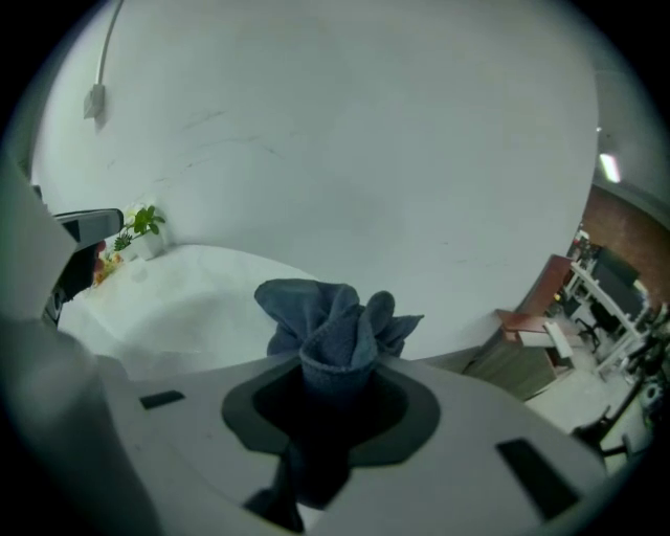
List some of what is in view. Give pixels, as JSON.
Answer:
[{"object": "bunched dark-blue cloth", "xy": [334, 315]}]

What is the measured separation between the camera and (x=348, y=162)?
9.66 inches

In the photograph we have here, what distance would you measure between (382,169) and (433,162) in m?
0.105

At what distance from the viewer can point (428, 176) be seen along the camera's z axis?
25.4 centimetres

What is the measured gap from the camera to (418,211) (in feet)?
0.969

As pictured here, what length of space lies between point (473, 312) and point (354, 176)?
0.661m

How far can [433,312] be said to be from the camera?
47.9 centimetres

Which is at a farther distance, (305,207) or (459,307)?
(459,307)

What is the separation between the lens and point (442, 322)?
1.707 ft

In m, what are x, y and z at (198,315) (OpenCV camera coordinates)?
(-0.165, 0.054, 0.150)

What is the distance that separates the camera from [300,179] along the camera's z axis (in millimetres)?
260

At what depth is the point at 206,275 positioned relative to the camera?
0.692 ft

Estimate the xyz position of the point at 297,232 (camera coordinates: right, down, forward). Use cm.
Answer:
(-8.1, -7.8, 31.8)

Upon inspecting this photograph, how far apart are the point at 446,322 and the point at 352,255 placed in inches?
19.14

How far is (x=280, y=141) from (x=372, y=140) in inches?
6.24

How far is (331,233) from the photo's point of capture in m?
0.322

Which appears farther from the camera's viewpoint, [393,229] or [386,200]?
[393,229]

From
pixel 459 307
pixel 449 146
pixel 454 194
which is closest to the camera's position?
pixel 449 146
